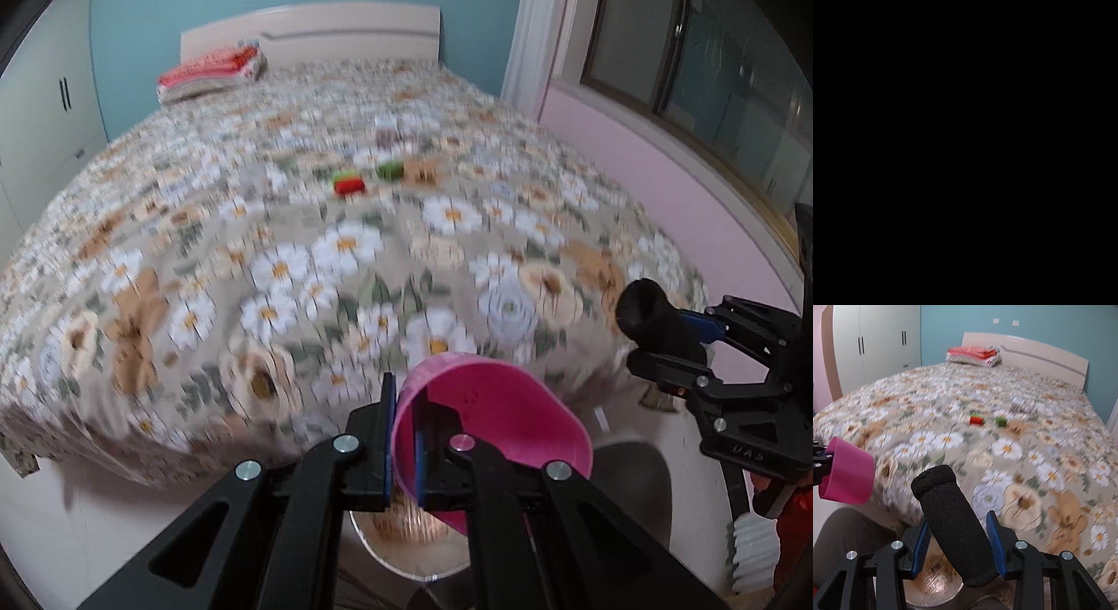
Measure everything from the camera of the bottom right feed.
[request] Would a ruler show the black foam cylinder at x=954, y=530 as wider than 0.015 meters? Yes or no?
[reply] yes
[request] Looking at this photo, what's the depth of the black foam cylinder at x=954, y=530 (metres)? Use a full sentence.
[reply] The black foam cylinder at x=954, y=530 lies at roughly 0.093 meters from the camera.
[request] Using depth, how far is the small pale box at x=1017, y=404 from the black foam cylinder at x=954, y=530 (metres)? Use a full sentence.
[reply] The 3D distance between the small pale box at x=1017, y=404 and the black foam cylinder at x=954, y=530 comes to 0.632 meters.
